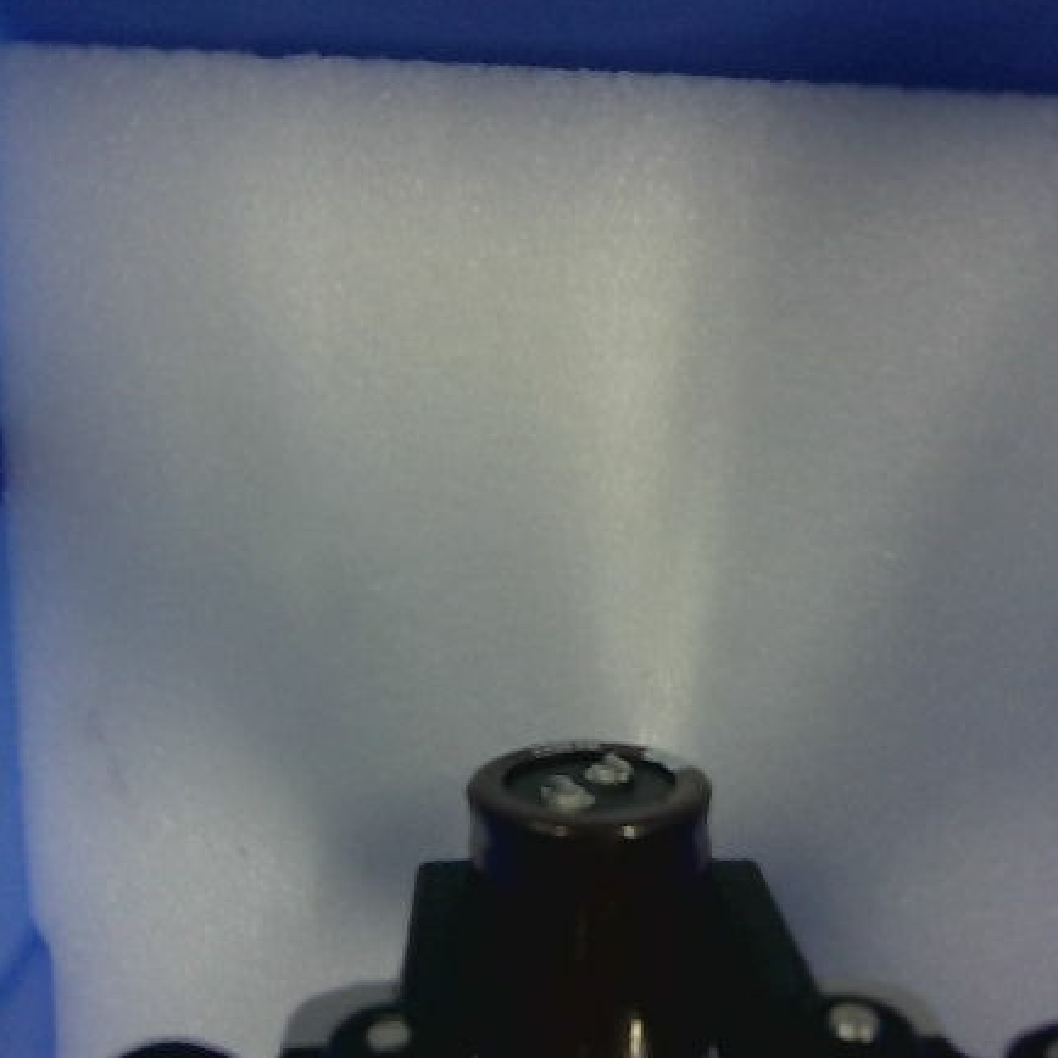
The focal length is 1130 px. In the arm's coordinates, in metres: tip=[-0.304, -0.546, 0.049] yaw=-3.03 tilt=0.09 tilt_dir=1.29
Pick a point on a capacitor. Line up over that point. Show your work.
Capacitor: at (588, 854)
Spot straight below the gripper: (582, 838)
Gap right in the picture: about -0.001 m
Gap up in the picture: about 0.026 m
Picture right, in the arm's axes = (cos(yaw), sin(yaw)) = (cos(-3.03), sin(-3.03)) = (-0.994, -0.111)
Picture up, in the arm's axes = (-sin(yaw), cos(yaw)) = (0.111, -0.994)
Move = gap right * picture right + gap up * picture up = -0.001 * (-0.994, -0.111) + 0.026 * (0.111, -0.994) = (0.004, -0.026) m
Target = tip + move = (-0.304, -0.546) + (0.004, -0.026) = (-0.300, -0.572) m
Length of the move = sqrt(0.004^2 + (-0.026)^2) = 0.026 m
Lined up before moving (within 0.02 m)? 0.026 >= 0.02, so no
